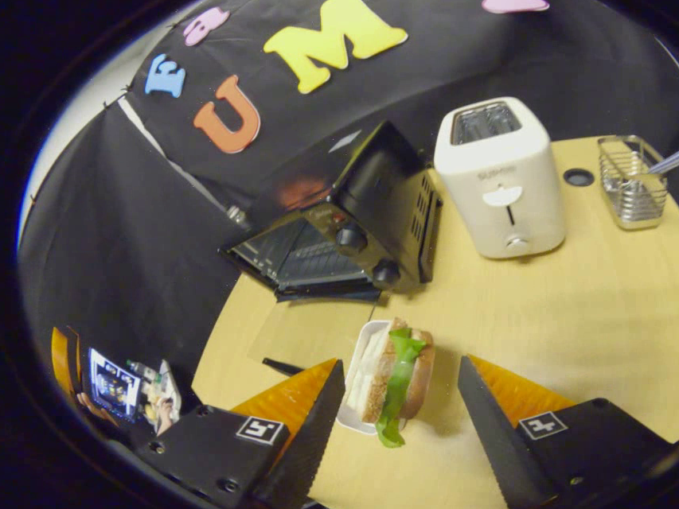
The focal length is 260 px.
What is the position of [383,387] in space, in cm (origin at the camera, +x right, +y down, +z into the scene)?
(2.7, 10.6, 15.4)

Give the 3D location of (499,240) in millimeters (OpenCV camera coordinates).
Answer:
(186, -20, 256)

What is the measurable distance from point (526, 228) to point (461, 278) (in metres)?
0.12

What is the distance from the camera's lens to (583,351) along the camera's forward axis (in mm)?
145

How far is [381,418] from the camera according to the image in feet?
0.46

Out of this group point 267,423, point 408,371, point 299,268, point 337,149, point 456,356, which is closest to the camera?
point 267,423

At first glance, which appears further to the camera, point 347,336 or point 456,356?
point 347,336

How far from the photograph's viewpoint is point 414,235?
12.75 inches

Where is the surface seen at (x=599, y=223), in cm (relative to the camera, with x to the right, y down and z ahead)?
(36.0, -5.8, 21.6)

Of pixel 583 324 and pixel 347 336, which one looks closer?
pixel 583 324

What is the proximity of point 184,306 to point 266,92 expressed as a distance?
3.726 feet

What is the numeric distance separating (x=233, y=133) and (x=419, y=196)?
2.717 feet

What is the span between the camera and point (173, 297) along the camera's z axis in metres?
1.09

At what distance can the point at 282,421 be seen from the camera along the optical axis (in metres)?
0.08

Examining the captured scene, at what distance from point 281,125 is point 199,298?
100.9cm

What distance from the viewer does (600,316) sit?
0.15 metres

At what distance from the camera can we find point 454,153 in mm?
212

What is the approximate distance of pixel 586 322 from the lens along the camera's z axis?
0.16 m

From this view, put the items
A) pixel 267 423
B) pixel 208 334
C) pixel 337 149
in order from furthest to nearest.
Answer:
pixel 208 334 > pixel 337 149 > pixel 267 423

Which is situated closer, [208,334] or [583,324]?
[583,324]

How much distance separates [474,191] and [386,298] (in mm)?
218

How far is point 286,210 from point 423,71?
20.79 inches

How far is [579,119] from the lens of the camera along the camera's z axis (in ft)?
1.03
